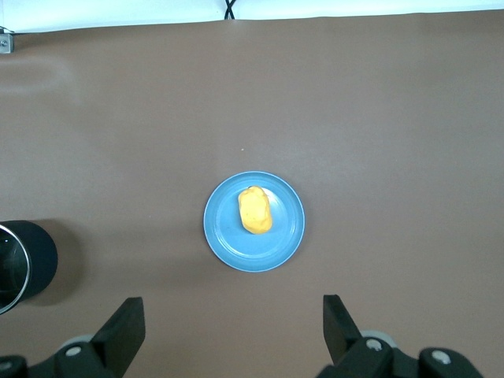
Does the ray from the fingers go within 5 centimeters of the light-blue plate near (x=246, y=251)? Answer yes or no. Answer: no
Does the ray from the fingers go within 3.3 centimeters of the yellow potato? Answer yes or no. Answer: yes
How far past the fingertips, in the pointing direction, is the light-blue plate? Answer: 43.5 centimeters
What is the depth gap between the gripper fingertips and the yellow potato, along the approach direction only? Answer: 40.4 centimeters
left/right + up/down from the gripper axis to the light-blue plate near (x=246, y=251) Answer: 0.1 centimeters left, 11.4 centimeters down
